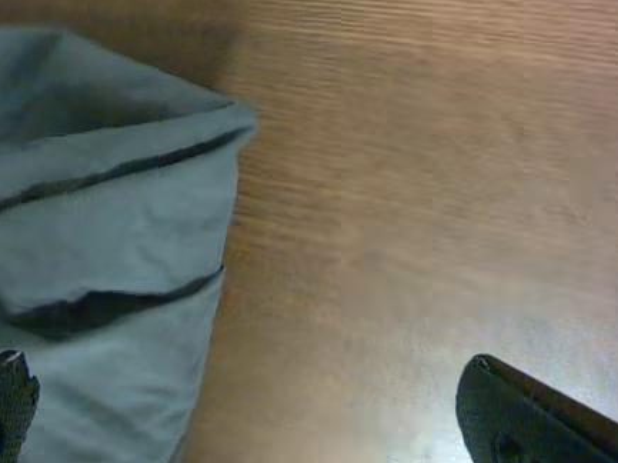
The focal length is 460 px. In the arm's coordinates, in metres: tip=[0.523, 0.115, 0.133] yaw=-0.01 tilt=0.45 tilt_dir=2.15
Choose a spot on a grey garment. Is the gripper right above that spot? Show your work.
Grey garment: at (16, 163)
Going straight down, the gripper lands at: (318, 263)
Offset right in the image ~ -0.126 m
Offset up in the image ~ 0.047 m
Image right, in the arm's axes = (cos(yaw), sin(yaw)) = (cos(-0.01), sin(-0.01)) = (1.000, -0.010)
Image up, in the arm's axes = (-sin(yaw), cos(yaw)) = (0.010, 1.000)
Move = offset right * image right + offset up * image up = -0.126 * (1.000, -0.010) + 0.047 * (0.010, 1.000) = (-0.126, 0.048) m
Target = tip + move = (0.523, 0.115) + (-0.126, 0.048) = (0.397, 0.163) m
Distance to move = sqrt((-0.126)**2 + 0.048**2) = 0.135 m
Lined up (within 0.02 m)? 0.135 >= 0.02, so no
